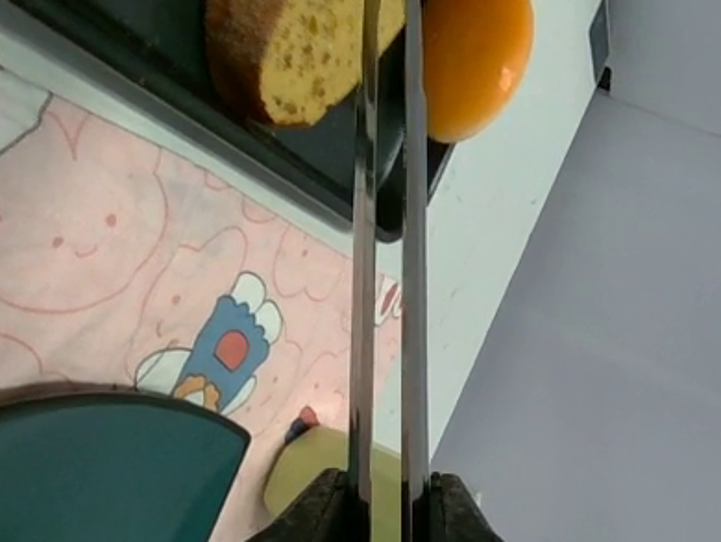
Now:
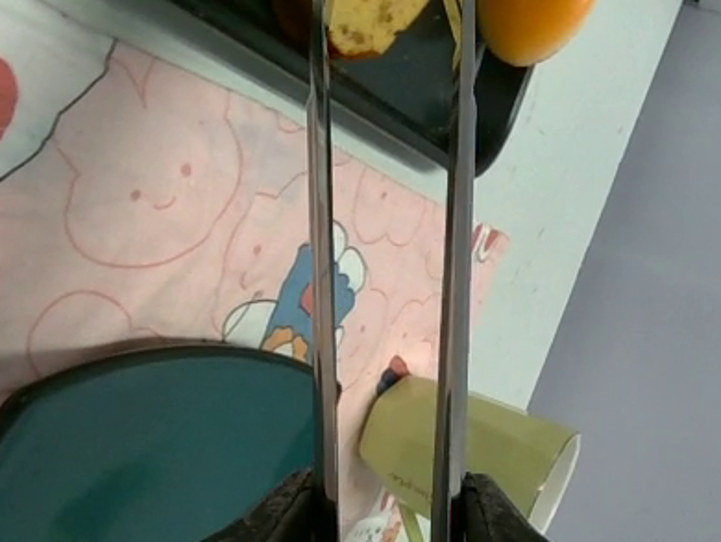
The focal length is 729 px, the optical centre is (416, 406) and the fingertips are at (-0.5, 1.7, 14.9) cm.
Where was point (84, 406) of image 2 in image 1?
out of view
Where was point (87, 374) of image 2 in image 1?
out of view
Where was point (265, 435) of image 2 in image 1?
[170, 482]
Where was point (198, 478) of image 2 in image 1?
[100, 524]
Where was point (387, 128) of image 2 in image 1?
[309, 191]
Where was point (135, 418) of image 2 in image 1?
[39, 464]
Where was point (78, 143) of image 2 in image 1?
[3, 189]
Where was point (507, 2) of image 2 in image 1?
[434, 86]
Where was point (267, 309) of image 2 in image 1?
[181, 358]
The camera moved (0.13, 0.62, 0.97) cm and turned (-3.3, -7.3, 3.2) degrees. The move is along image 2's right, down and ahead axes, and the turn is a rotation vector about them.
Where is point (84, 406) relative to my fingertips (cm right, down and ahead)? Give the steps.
Same point in image 1: out of view, so can't triangulate
Depth: about 20.5 cm
Right of the camera = (x - centre x) * depth / focal length = (84 - 416) * 20.5 / 729 = -9.3 cm
Down from the camera = (y - centre y) * depth / focal length = (406 - 406) * 20.5 / 729 = 0.0 cm
Offset = (right, down, depth) - fingertips = (-9.3, 0.0, 20.5) - (-0.5, 1.7, 14.9) = (-8.8, -1.7, 5.6) cm
Between the fingers? no
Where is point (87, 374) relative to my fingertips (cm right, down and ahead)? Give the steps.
Same point in image 1: out of view, so can't triangulate
Depth: about 20.2 cm
Right of the camera = (x - centre x) * depth / focal length = (87 - 416) * 20.2 / 729 = -9.1 cm
Down from the camera = (y - centre y) * depth / focal length = (374 - 406) * 20.2 / 729 = -0.9 cm
Offset = (right, down, depth) - fingertips = (-9.1, -0.9, 20.2) - (-0.5, 1.7, 14.9) = (-8.6, -2.6, 5.3) cm
Between the fingers? no
